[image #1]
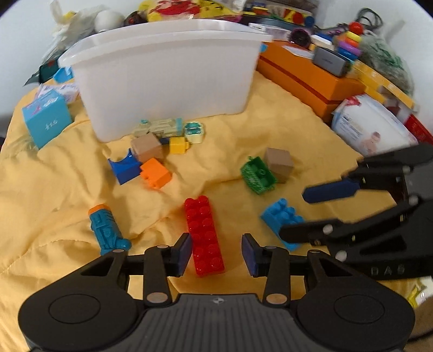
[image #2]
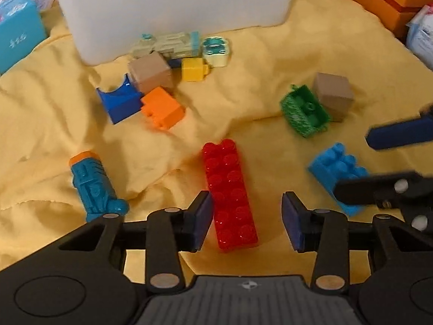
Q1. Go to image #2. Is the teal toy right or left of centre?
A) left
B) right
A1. A

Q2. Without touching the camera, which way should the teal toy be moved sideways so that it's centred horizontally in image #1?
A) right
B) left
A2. A

